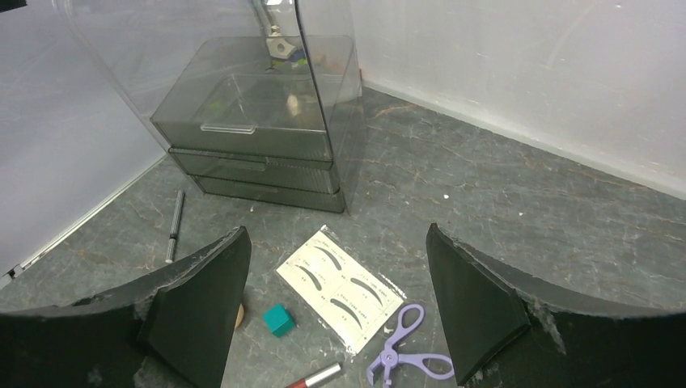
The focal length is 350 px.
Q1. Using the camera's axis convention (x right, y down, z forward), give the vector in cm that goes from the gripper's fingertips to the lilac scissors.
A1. [5.2, 15.5, 21.5]

